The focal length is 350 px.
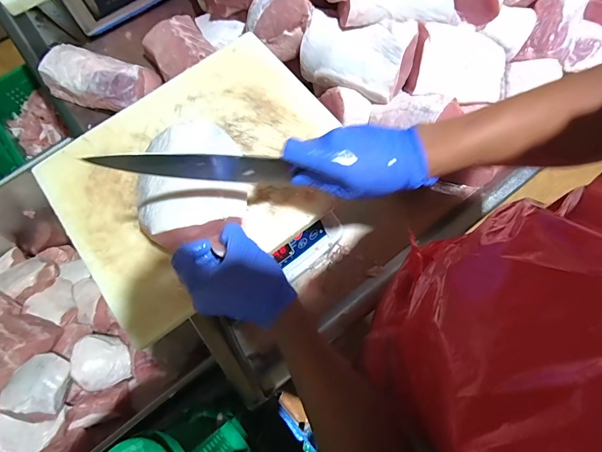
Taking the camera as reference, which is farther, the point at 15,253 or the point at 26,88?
the point at 26,88

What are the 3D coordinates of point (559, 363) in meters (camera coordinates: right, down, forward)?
(0.119, 0.063, 0.162)

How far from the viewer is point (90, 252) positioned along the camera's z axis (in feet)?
1.466

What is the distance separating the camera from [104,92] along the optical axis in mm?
673

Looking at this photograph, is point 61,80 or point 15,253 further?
point 15,253

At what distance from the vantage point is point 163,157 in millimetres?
289

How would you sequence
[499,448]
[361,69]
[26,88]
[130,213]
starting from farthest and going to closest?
[26,88] → [361,69] → [130,213] → [499,448]

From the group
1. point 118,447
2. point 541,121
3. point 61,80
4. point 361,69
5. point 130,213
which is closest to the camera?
point 541,121

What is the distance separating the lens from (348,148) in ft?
1.120

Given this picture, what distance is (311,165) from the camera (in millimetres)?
344

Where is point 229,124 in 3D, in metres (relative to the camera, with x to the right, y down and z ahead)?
(-0.102, -0.146, 0.504)

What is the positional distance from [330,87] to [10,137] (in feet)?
3.806

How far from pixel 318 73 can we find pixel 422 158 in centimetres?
34.3

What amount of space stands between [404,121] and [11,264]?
3.678 feet

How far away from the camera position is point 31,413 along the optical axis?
0.769m

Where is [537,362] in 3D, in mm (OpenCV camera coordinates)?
(114, 66, 169)

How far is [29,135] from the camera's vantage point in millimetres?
1198

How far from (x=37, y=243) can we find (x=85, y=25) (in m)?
0.748

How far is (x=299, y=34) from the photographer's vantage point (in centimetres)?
60.2

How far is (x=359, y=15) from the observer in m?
0.559

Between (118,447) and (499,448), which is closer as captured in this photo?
(499,448)

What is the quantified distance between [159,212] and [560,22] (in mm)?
743

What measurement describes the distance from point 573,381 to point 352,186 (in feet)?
0.769
